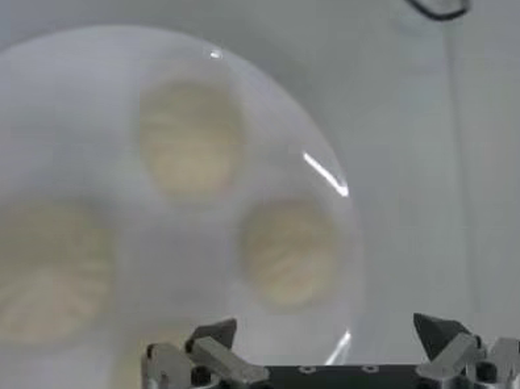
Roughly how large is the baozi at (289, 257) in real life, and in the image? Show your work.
Actual size ≈ 8.4 cm
Opposite edges: (285, 202), (294, 308)
Apparent size = sqrt((294 - 285)^2 + (308 - 202)^2) = 106 px
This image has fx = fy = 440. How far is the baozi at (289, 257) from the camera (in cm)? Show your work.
Depth = focal length * actual size / apparent size = 440 * 8.4 / 106 = 34.9 cm
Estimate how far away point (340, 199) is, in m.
0.376
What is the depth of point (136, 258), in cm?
28.3
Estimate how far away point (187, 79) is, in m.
0.308
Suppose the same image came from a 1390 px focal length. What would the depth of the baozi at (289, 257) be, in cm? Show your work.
Depth = focal length * actual size / apparent size = 1390 * 8.4 / 106 = 110.2 cm
